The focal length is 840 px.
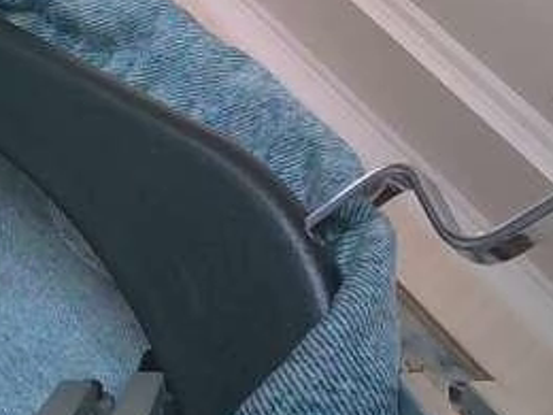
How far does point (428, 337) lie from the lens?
12.680 feet

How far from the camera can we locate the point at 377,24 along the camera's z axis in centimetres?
320.4

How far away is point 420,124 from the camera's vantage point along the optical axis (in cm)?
365.7

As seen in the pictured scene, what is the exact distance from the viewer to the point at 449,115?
10.907 ft

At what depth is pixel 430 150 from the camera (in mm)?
3788

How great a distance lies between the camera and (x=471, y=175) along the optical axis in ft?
11.847

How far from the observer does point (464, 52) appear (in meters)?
3.126

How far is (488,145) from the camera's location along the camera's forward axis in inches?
128.30
